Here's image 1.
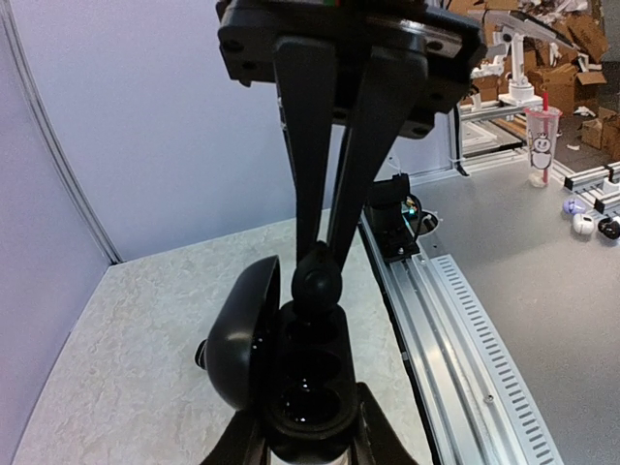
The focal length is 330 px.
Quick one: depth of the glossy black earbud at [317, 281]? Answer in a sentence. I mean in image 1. Measured from the camera, the glossy black earbud at [317, 281] is 0.100m away.
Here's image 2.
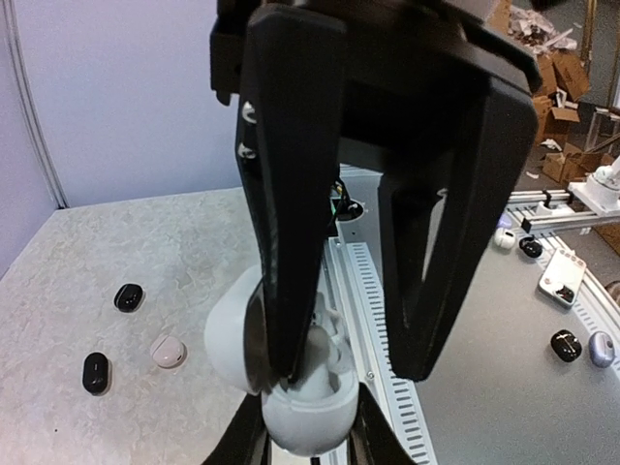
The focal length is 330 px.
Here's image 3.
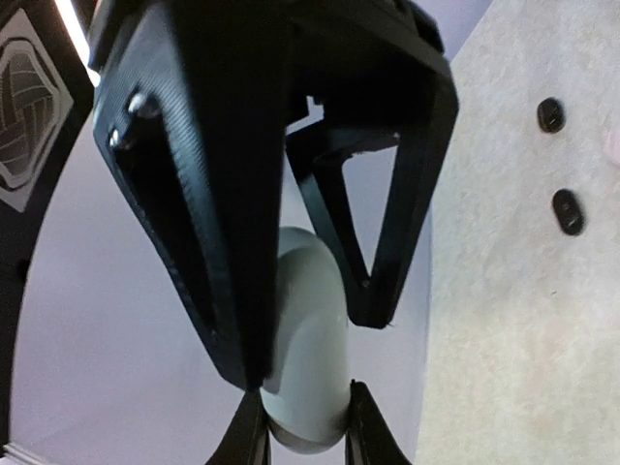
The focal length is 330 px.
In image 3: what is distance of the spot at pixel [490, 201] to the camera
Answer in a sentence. The z-distance from the camera to the spot at pixel [490, 201] is 0.538m.
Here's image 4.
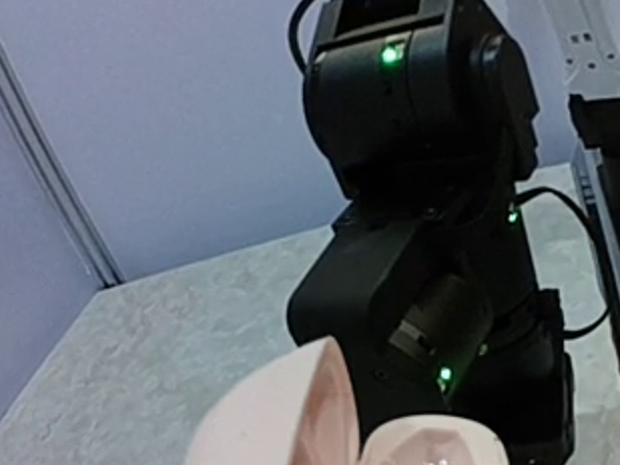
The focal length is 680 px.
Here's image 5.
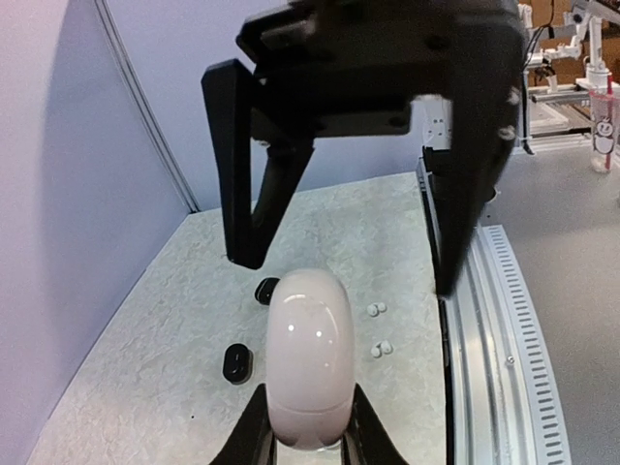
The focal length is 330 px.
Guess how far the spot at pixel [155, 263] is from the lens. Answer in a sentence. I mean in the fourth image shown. By my estimate, the spot at pixel [155, 263] is 1.047m from the camera.
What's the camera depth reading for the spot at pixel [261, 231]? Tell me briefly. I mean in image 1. The spot at pixel [261, 231] is at a depth of 0.784m.
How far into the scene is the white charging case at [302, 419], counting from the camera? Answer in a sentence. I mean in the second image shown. The z-distance from the camera to the white charging case at [302, 419] is 0.063m.
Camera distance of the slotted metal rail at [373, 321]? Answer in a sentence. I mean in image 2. The camera sees the slotted metal rail at [373, 321] at a depth of 0.462m.
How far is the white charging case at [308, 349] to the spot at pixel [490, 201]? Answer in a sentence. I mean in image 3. The distance separating the white charging case at [308, 349] and the spot at pixel [490, 201] is roughly 0.581m.
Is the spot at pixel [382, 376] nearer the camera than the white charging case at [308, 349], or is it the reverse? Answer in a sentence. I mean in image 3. Between the spot at pixel [382, 376] and the white charging case at [308, 349], the one more in the foreground is the white charging case at [308, 349].
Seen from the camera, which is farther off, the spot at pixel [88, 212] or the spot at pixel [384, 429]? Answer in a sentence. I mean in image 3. Of the spot at pixel [88, 212] and the spot at pixel [384, 429], the more distant from the viewpoint is the spot at pixel [88, 212].
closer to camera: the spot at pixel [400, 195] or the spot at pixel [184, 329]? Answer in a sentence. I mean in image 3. Measured from the camera, the closer of the spot at pixel [400, 195] and the spot at pixel [184, 329] is the spot at pixel [400, 195].
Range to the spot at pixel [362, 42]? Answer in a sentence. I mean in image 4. By my estimate, the spot at pixel [362, 42] is 0.257m from the camera.
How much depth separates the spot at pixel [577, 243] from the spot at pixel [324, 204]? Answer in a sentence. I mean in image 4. How much farther the spot at pixel [324, 204] is than the spot at pixel [577, 243] from the camera: 0.330m.
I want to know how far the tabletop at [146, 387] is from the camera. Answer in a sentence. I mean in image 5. The distance between the camera and the tabletop at [146, 387] comes out to 0.473m.
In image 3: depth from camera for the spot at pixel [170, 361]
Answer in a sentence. The z-distance from the camera to the spot at pixel [170, 361] is 0.598m.
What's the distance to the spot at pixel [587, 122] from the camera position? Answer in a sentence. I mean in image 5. The z-distance from the camera to the spot at pixel [587, 122] is 0.721m.
